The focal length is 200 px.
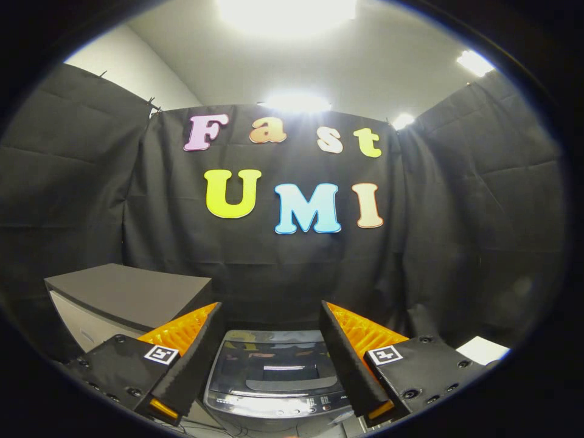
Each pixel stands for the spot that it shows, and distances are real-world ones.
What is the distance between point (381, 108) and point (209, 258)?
2832 millimetres

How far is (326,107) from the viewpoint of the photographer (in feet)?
7.458

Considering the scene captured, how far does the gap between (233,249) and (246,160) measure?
0.594m

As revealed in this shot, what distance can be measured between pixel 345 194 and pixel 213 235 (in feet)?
2.593

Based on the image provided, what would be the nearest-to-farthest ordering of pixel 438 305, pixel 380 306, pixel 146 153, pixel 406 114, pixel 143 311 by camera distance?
pixel 143 311 < pixel 438 305 < pixel 146 153 < pixel 380 306 < pixel 406 114

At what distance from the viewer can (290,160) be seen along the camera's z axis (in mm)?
1122

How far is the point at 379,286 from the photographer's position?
3.509ft

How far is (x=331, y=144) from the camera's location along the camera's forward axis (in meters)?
1.180

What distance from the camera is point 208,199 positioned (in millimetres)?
1041

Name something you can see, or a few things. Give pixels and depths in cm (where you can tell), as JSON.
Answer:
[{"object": "booth wall", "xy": [65, 201]}, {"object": "washing machine", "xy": [275, 380]}, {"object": "cabinet", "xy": [126, 297], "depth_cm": 27.0}]

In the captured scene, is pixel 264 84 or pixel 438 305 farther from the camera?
pixel 264 84

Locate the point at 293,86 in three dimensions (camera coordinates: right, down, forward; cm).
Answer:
(5.7, -185.2, 190.2)

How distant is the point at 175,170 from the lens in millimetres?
993

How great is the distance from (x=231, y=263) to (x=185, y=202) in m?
0.462

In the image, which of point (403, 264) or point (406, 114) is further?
point (406, 114)

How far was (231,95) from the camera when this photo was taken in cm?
201.8

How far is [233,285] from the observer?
3.237 feet

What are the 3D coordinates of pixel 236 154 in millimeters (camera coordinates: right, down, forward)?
(-328, -452, 1111)
